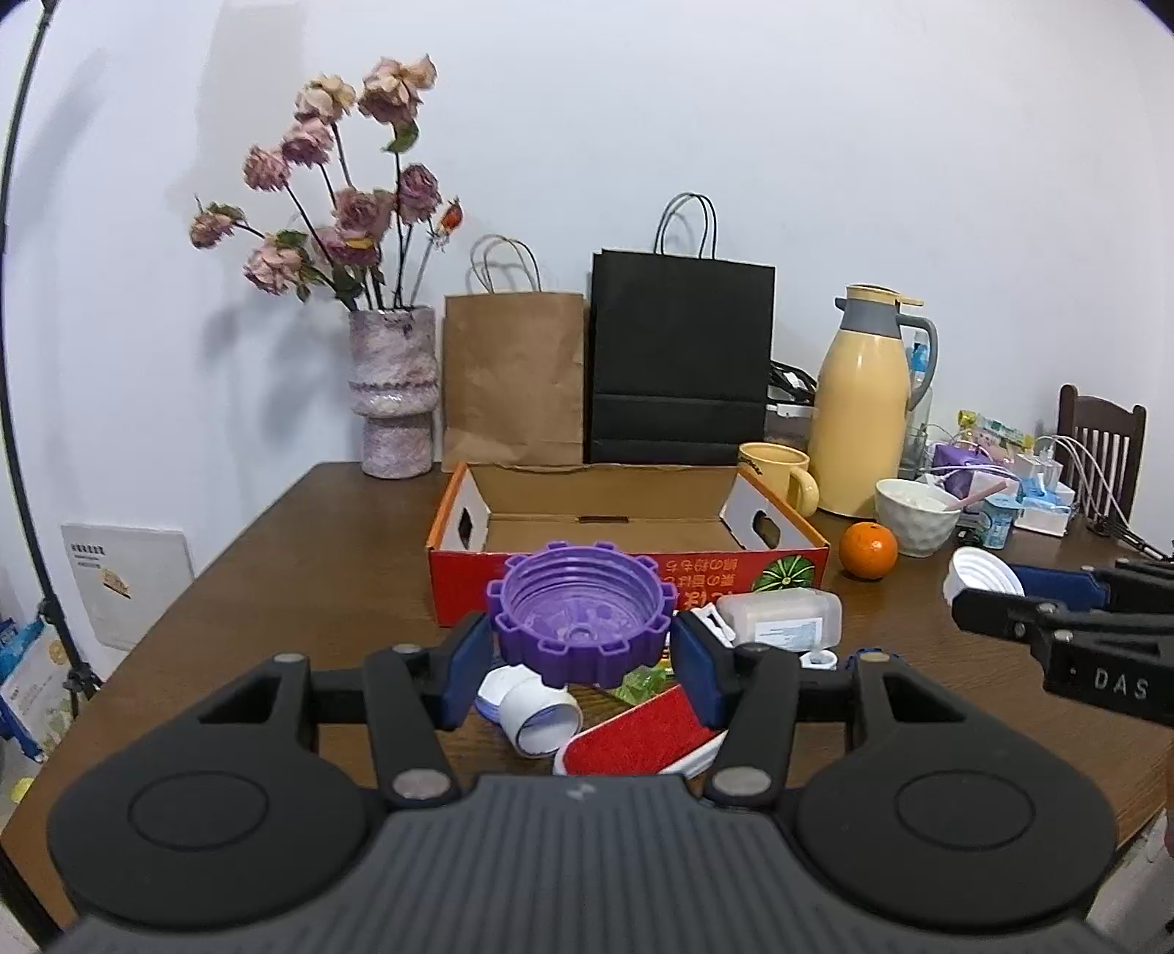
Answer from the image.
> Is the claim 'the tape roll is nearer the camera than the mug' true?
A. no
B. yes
B.
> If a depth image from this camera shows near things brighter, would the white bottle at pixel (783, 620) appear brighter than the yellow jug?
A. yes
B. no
A.
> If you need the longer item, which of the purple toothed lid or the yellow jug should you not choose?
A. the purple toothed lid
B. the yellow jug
A.
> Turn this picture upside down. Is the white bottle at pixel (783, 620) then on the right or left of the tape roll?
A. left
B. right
A.
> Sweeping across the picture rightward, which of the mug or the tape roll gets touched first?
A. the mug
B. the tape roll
B.
